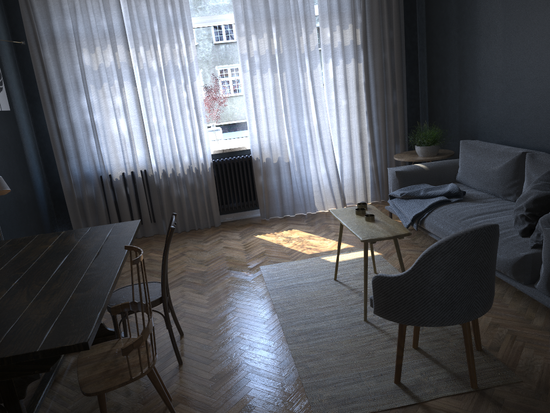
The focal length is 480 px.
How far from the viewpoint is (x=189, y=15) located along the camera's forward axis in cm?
482

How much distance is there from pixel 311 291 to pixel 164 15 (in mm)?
3183

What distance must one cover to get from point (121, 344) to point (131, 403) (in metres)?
0.38

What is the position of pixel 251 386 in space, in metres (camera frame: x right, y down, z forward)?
(-0.12, 0.89, 2.45)

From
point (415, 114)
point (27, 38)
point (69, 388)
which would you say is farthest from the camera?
point (415, 114)

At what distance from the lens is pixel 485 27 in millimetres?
4164

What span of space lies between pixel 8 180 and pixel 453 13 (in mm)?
4419

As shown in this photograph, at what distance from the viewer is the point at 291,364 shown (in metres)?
2.60

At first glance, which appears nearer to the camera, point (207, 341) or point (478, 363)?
point (478, 363)

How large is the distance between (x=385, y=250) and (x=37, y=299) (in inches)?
112

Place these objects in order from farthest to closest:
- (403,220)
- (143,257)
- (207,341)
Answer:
(403,220)
(207,341)
(143,257)

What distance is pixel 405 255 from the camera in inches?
154

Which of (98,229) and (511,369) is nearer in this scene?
(511,369)

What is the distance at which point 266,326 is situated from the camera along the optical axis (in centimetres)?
304

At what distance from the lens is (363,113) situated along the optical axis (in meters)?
5.29

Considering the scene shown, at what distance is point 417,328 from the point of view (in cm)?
255

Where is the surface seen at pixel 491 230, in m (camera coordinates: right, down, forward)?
(0.91, 0.07, 2.01)

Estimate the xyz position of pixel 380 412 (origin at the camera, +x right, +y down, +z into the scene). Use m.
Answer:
(0.48, 0.90, 2.16)

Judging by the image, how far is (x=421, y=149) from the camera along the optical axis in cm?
468

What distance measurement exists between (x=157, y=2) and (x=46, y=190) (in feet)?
7.46

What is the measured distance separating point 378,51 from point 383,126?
0.80 meters

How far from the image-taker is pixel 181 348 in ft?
9.49
